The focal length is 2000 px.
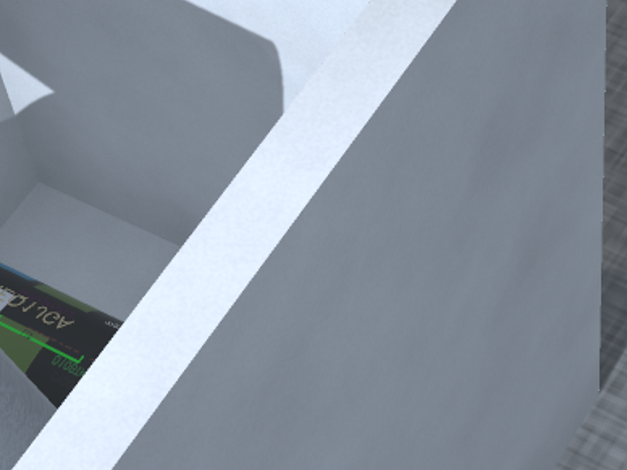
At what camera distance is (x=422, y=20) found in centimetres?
35.5

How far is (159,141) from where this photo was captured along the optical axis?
1.834 feet

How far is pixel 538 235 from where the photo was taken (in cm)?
45.4

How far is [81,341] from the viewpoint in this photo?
522mm

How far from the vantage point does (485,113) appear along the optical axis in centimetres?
39.3

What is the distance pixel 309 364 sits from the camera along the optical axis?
36.3 centimetres

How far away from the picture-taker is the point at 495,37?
1.251 feet

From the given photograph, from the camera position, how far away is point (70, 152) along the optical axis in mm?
595

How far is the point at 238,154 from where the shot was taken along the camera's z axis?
1.771 ft

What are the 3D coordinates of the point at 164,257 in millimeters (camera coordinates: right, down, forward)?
(-45, 7, 601)
